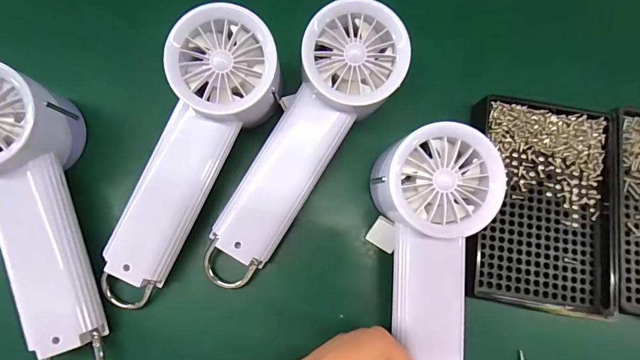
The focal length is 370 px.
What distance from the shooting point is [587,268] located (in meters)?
0.246

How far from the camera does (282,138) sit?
225 mm

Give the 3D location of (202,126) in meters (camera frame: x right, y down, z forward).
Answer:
(-0.072, -0.033, 0.220)

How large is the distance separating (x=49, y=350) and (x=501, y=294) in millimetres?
275

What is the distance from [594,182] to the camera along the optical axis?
10.08 inches

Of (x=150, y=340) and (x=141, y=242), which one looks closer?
(x=141, y=242)

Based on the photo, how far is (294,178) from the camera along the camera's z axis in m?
0.225

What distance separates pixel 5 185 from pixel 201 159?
11.2 cm

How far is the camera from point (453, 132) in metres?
0.206

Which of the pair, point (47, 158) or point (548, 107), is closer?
point (47, 158)

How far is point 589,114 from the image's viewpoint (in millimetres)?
262

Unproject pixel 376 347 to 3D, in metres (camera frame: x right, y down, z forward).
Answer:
(0.029, 0.088, 0.194)

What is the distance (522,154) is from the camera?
25.8cm

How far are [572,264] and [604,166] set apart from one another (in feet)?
0.234

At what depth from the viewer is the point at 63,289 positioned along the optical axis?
8.38 inches

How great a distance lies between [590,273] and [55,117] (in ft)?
1.163

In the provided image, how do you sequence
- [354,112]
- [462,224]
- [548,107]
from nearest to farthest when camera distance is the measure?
[462,224], [354,112], [548,107]

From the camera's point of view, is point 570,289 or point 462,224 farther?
point 570,289

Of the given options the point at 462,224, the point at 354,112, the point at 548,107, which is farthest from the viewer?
the point at 548,107

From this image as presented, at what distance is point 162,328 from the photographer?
243mm

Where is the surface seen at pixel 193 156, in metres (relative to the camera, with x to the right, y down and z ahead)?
(-0.077, -0.014, 0.221)

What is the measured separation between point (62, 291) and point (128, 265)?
4.0 centimetres
